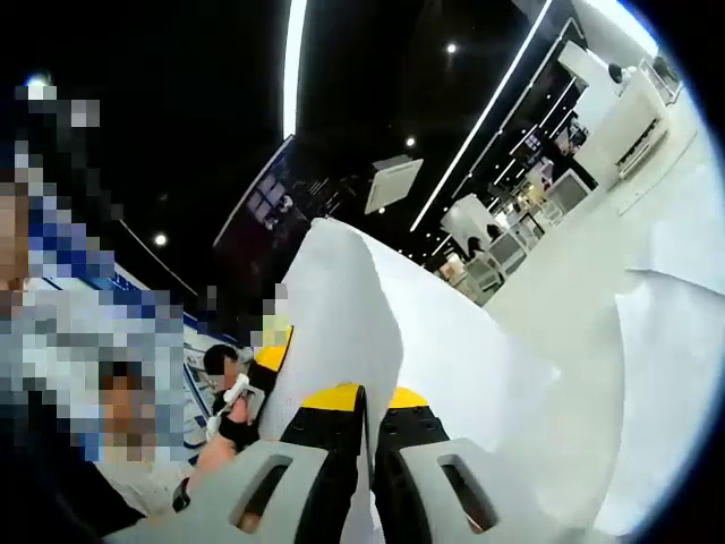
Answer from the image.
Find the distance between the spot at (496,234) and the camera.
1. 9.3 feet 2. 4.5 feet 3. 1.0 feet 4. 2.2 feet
1

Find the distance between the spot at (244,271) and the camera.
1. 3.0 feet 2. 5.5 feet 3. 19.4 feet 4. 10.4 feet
1

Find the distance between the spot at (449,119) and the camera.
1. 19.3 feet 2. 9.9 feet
2

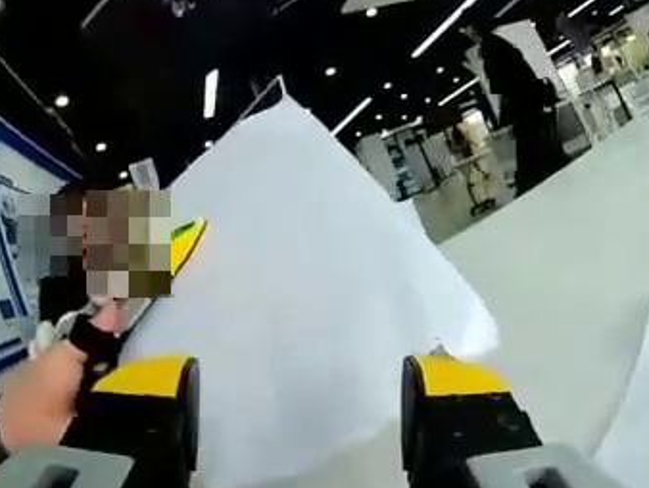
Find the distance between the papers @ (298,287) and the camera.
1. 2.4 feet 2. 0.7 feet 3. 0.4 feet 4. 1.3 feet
2

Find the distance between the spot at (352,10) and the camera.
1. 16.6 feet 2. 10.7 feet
2

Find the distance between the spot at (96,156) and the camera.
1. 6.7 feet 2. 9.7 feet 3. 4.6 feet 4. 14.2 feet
4

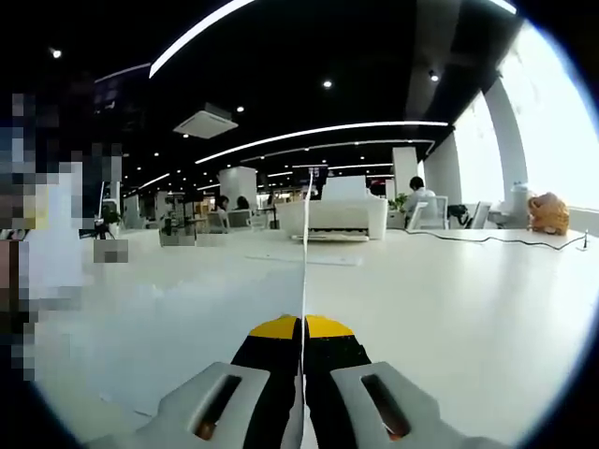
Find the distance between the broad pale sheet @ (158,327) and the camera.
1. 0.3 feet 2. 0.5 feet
2

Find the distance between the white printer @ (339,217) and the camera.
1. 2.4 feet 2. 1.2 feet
1

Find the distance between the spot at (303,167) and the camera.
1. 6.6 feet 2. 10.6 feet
2

